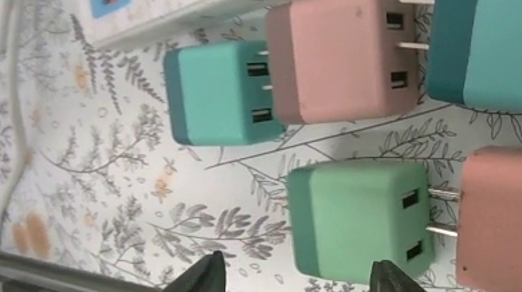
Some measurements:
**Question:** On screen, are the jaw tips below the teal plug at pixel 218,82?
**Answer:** Yes.

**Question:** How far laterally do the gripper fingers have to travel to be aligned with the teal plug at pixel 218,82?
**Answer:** 3.2cm to the left.

